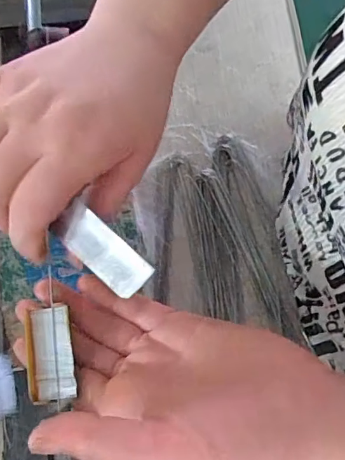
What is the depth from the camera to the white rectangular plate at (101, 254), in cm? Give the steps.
Edge pixels: (62, 213), (141, 288)
Actual size parallel to the image plane ≈ 5.4 cm
Size in pixels = √((141 − 62)² + (288 − 213)²) = 109 px
Focal length ≈ 460 px
Depth = focal length × actual size / size in pixels = 460 × 5.4 / 109 = 22.8 cm
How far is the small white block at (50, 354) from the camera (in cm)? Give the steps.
Edge pixels: (43, 307), (54, 401)
Actual size parallel to the image plane ≈ 4.8 cm
Size in pixels = √((54 − 43)² + (401 − 307)²) = 95 px
Depth = focal length × actual size / size in pixels = 460 × 4.8 / 95 = 23.2 cm
